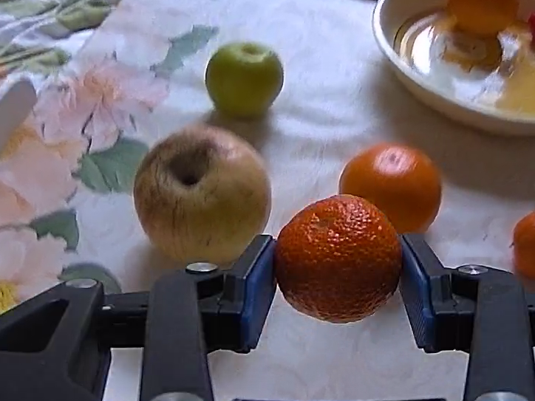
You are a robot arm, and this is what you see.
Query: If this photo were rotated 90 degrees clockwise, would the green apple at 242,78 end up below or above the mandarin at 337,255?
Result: above
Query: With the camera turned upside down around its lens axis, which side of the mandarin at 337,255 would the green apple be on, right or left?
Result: right
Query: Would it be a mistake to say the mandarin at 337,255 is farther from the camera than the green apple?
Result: yes
